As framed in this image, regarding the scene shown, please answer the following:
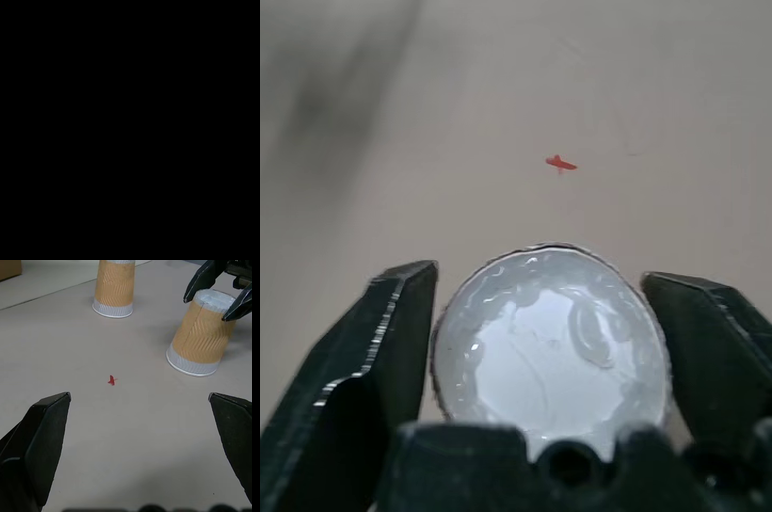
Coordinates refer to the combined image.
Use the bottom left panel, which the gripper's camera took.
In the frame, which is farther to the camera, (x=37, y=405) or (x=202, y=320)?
(x=202, y=320)

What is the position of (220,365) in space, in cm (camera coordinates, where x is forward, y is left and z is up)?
(26.9, -12.1, 2.6)

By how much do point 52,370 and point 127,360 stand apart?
88 millimetres

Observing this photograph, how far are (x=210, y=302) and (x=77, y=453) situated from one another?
195 millimetres

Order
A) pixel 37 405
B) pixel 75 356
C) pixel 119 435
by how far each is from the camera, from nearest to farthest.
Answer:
pixel 37 405 < pixel 119 435 < pixel 75 356

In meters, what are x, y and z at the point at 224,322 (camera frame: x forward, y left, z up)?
(0.223, -0.105, 0.069)

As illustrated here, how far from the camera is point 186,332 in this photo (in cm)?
24.0

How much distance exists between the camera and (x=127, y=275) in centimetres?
30.5

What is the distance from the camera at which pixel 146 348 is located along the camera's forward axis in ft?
0.914

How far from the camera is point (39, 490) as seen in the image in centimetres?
6.6

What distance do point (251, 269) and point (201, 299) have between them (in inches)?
2.66

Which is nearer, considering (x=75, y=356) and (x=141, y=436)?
(x=141, y=436)

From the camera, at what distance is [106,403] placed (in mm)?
201

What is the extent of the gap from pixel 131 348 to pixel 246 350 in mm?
172

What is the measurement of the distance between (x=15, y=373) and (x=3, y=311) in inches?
5.81

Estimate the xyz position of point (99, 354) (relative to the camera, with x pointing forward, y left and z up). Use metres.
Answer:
(0.256, 0.032, 0.039)

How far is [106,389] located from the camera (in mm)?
215

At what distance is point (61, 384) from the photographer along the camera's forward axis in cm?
21.1

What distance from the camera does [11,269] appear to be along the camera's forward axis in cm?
37.9

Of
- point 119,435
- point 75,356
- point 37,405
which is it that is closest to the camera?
point 37,405

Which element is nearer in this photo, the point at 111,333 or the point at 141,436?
the point at 141,436

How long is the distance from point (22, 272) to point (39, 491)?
1.580 ft

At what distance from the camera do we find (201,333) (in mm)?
232
